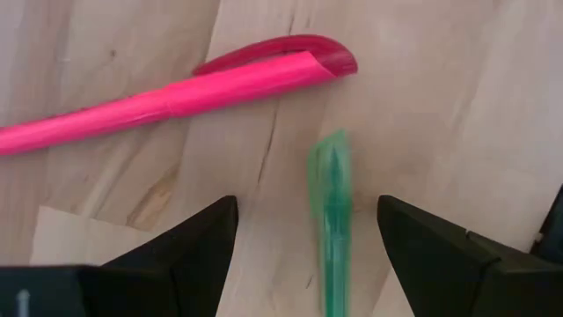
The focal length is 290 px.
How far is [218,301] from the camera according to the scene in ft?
0.284

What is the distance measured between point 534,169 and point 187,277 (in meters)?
0.131

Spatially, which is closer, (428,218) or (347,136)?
(428,218)

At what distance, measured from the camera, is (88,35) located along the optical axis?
9.2cm

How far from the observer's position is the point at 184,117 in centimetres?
9.8

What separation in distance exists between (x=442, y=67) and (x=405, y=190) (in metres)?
0.046

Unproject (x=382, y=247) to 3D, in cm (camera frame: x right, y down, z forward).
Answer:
(3.9, 3.4, 11.3)

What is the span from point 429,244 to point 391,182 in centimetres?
3.6

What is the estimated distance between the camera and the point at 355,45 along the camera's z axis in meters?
0.097

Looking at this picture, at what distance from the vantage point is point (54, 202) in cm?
10.1

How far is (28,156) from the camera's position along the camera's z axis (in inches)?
3.85

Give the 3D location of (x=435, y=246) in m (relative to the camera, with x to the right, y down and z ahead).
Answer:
(0.039, 0.022, 0.072)

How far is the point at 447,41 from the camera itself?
99 millimetres

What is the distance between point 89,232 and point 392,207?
4.29 inches

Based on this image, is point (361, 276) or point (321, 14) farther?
point (361, 276)

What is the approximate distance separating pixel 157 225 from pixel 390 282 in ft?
0.311

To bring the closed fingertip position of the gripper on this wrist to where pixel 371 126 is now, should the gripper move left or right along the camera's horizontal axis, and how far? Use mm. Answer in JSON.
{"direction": "right", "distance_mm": 22}

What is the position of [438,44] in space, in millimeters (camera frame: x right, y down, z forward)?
(54, -41, 99)

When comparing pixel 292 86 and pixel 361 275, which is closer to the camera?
pixel 292 86

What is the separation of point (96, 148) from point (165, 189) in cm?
2.7

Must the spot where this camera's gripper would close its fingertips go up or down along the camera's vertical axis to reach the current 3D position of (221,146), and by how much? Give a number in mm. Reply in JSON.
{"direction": "up", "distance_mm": 24}

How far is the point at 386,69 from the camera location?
0.099 meters

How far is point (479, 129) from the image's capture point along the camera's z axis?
106mm

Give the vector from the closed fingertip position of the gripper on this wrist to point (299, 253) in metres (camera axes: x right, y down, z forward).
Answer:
(-0.004, 0.017, 0.001)

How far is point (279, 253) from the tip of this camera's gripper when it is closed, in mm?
20
